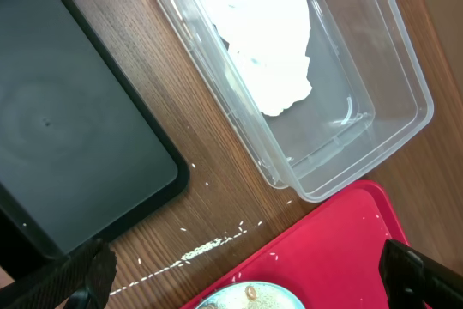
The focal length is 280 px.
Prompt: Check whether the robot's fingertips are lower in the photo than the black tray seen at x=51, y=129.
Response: Yes.

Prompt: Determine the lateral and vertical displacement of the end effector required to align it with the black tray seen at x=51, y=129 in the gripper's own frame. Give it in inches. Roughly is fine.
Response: The in-plane displacement from the gripper axis to the black tray seen at x=51, y=129 amounts to 8 in left and 1 in down.

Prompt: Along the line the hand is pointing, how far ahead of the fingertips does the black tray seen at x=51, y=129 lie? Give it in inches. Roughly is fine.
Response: For the fingertips to be even with the black tray seen at x=51, y=129, the arm must advance 8 in.

